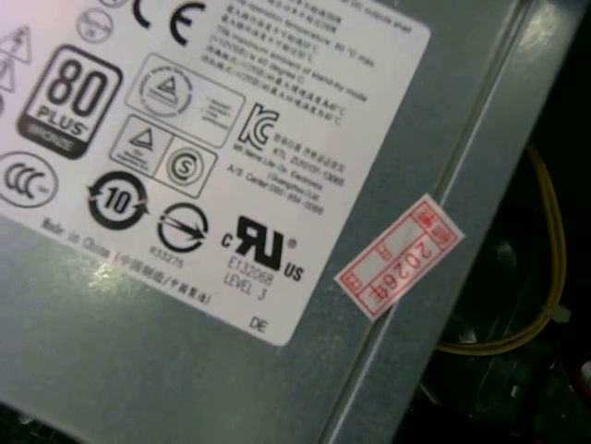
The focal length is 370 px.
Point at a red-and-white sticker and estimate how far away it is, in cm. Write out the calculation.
Position in the image: (421, 238)
Edge pixels: (353, 300), (446, 215)
Apparent span = √((446 - 353)² + (300 - 215)²) = 126 px
Real span ≈ 1.5 cm
Depth = focal length · real span / apparent span = 370 · 1.5 / 126 = 4.4 cm
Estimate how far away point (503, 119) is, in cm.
4.4
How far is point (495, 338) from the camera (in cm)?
19.4
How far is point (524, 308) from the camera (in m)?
0.193
